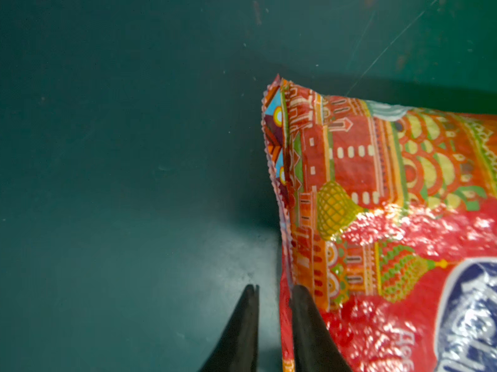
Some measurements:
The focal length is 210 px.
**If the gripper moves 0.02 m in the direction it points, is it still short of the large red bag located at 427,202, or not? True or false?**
false

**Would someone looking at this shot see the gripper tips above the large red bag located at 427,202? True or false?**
false

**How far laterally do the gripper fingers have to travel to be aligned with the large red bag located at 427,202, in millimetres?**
right by 61 mm

